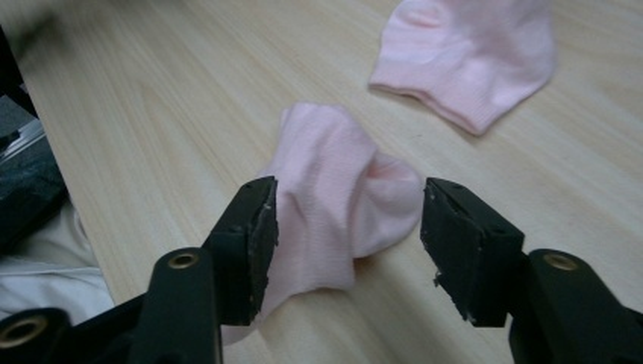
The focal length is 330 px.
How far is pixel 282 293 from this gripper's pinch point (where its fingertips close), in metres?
0.052

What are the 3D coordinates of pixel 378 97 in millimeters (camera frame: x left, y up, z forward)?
(-31, 45, 176)

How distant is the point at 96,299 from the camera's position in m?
0.189

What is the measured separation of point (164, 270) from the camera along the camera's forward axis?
65mm

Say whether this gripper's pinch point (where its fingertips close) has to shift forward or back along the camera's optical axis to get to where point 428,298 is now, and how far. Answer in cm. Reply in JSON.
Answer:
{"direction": "forward", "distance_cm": 1.9}

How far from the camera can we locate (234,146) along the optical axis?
0.590 feet

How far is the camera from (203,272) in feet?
0.211

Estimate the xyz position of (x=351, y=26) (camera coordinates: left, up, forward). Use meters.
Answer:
(-0.018, 0.095, 0.201)

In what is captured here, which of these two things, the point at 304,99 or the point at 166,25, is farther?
the point at 166,25

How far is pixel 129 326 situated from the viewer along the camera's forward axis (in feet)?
0.210

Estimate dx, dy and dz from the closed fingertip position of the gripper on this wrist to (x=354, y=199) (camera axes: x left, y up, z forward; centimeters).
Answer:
(-0.4, -0.1, 2.0)

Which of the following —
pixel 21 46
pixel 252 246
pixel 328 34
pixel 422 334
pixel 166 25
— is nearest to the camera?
pixel 252 246

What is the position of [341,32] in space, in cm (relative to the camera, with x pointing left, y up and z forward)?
(-1.3, 9.1, 20.0)

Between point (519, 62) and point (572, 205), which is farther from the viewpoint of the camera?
point (519, 62)

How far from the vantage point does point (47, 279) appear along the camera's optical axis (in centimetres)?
19.5

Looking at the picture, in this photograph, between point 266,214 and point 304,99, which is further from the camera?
point 304,99

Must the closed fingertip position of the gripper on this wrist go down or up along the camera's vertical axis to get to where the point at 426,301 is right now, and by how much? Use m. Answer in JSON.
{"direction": "down", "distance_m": 0.041}

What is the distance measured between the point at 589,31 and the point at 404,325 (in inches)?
6.88

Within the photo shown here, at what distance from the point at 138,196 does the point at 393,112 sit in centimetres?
14.3

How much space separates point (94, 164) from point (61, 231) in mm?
55

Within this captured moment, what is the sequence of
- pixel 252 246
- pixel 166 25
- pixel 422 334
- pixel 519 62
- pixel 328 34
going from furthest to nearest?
1. pixel 166 25
2. pixel 328 34
3. pixel 519 62
4. pixel 422 334
5. pixel 252 246

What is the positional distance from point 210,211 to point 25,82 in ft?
0.641

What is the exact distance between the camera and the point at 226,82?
20.1 cm

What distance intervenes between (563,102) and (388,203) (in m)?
0.099

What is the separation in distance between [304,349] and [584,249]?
0.118m

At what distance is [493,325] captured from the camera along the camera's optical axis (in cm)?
7.4

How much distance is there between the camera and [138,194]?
0.178 meters
